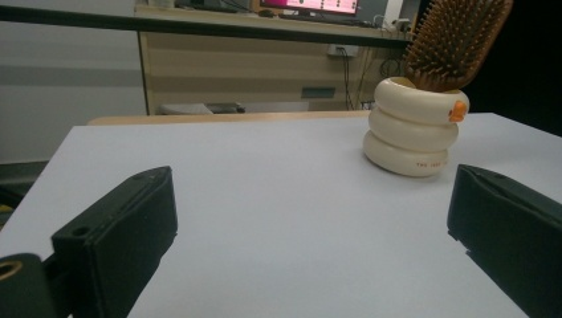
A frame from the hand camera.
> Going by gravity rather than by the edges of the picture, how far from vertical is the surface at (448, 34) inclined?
About 30 degrees
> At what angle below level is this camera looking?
About 27 degrees
